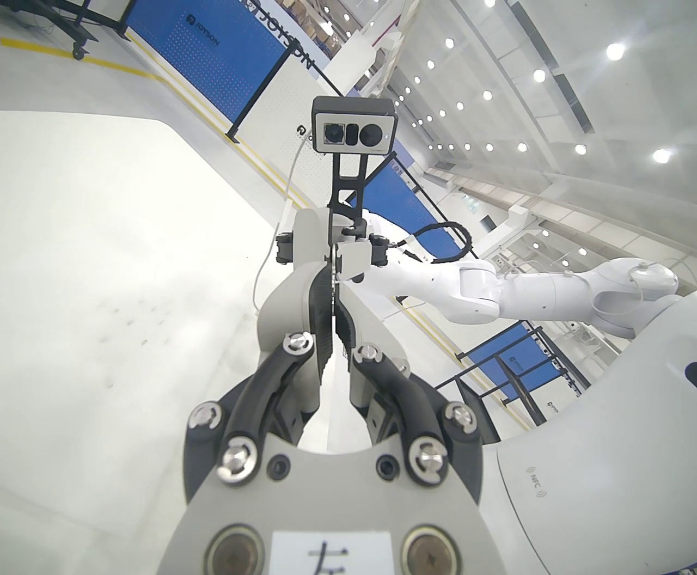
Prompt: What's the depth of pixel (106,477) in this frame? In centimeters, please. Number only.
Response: 17.9

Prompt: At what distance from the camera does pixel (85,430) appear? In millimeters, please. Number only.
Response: 185

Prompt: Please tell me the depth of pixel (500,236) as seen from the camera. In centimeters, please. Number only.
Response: 510.4

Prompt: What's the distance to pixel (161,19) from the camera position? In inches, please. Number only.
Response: 83.8

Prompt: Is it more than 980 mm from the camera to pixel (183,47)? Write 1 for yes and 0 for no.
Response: 1

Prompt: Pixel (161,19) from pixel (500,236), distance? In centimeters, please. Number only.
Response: 584.7

